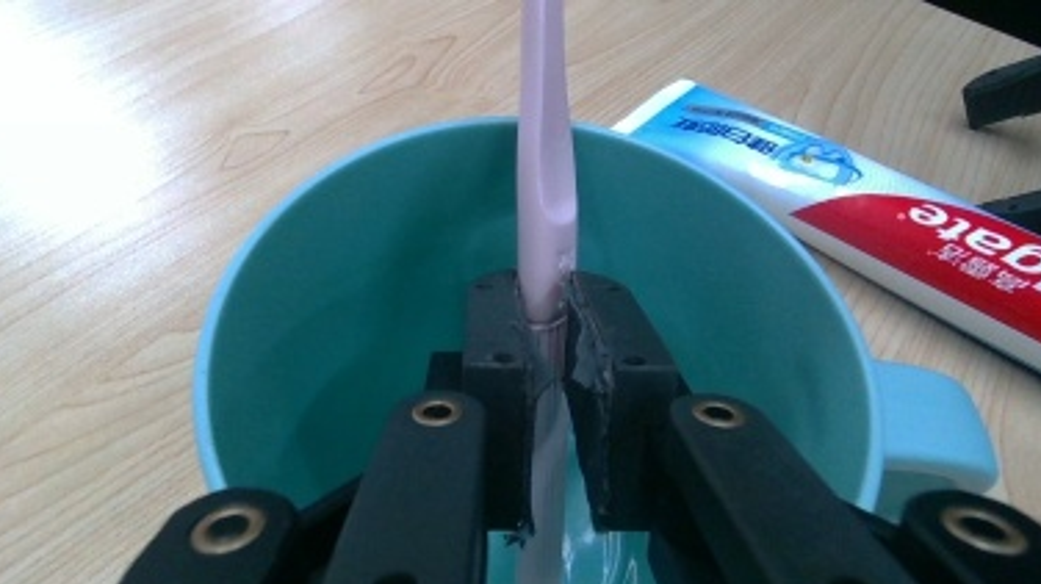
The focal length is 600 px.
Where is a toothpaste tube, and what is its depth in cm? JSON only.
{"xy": [978, 269], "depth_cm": 19.2}
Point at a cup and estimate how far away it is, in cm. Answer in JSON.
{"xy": [333, 314], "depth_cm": 9.1}
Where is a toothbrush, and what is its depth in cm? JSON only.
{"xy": [546, 186], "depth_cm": 9.3}
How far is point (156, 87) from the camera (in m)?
0.251
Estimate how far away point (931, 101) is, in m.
0.291
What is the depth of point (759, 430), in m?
0.072
